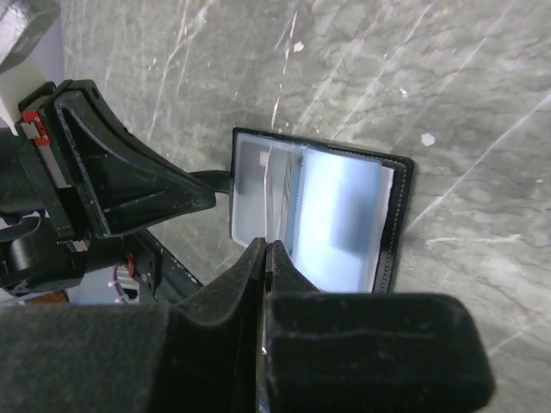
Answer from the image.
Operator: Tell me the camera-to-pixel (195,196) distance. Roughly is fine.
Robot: 260 millimetres.
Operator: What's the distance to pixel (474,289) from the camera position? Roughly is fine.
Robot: 182 millimetres.
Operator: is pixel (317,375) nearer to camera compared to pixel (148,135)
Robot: Yes.
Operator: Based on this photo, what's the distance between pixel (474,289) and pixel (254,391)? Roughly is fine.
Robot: 151 millimetres.
